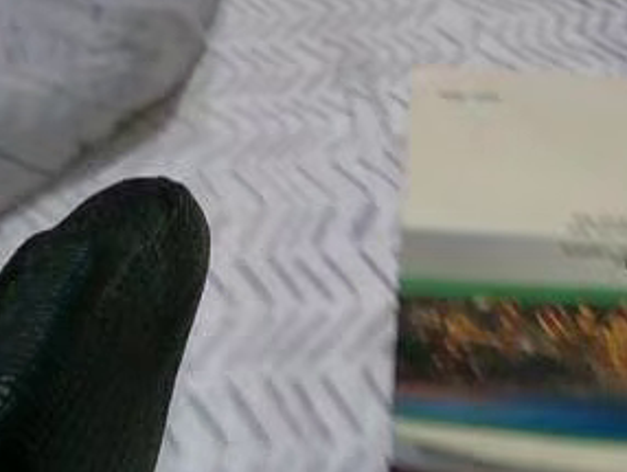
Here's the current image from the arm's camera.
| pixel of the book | x=568, y=271 |
